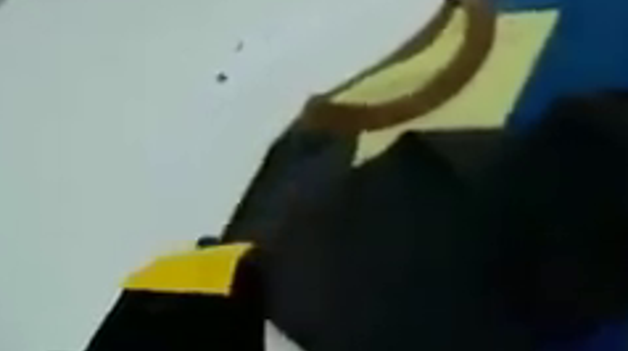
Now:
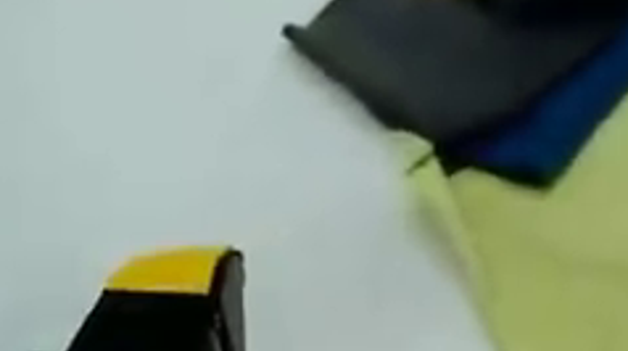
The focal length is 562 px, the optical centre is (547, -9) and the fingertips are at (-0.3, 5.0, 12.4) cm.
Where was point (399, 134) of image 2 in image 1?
out of view
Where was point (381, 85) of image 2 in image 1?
[338, 339]
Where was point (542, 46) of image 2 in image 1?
[537, 247]
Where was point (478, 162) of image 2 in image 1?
out of view
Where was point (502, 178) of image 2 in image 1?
out of view
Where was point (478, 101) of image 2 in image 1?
out of view
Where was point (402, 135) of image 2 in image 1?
out of view
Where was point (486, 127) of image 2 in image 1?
out of view
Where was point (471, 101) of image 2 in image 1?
out of view
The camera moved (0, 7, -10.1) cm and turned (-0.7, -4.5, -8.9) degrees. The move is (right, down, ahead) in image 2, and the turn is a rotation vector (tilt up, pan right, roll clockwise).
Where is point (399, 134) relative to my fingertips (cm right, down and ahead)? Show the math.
Match in image 1: out of view, so can't triangulate
Depth by eye: about 26.3 cm
Right of the camera: about -7.3 cm
Down from the camera: about 7.0 cm
Offset = (right, down, depth) - fingertips = (-7.3, 7.0, 26.3) - (-0.3, 5.0, 12.4) = (-7.0, 2.0, 13.9) cm
Between the fingers? no
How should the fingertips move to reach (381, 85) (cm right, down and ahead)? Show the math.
Match in image 1: (338, 339)
Lens distortion: too large to triangulate
Depth by eye: about 28.8 cm
Right of the camera: about -8.9 cm
Down from the camera: about 5.1 cm
Offset = (right, down, depth) - fingertips = (-8.9, 5.1, 28.8) - (-0.3, 5.0, 12.4) = (-8.6, 0.1, 16.4) cm
Between the fingers? no
